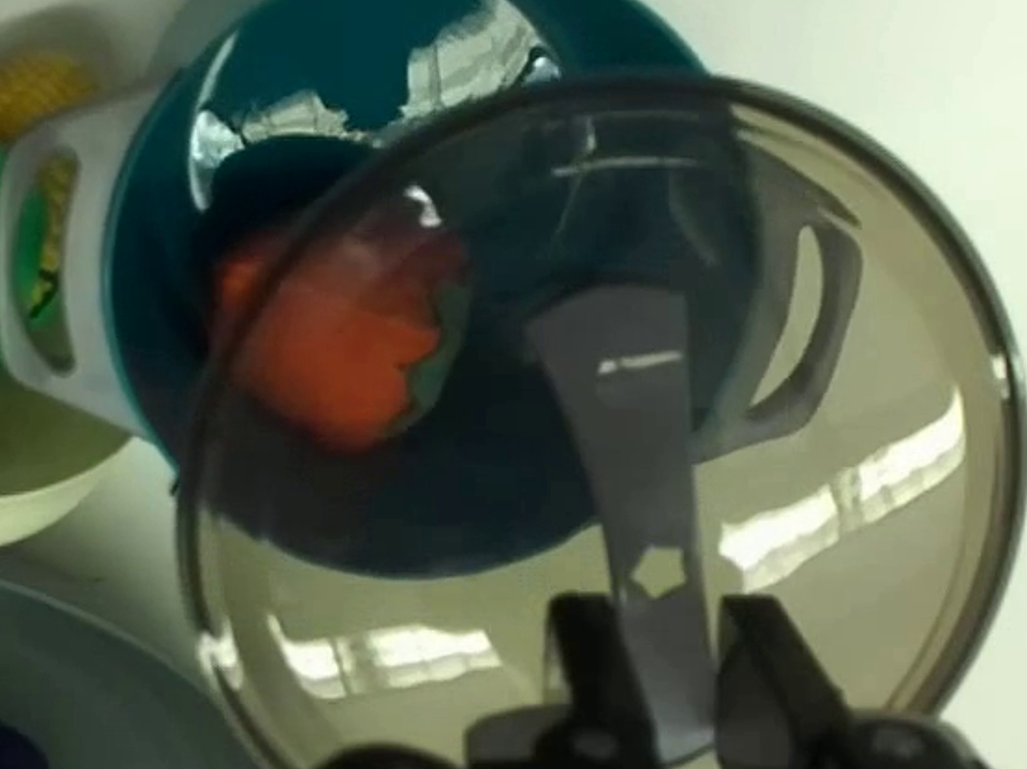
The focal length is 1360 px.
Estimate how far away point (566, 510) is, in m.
0.180
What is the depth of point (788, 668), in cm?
14.5
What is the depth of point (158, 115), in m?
0.208
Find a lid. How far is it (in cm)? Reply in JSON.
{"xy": [710, 378], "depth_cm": 17.8}
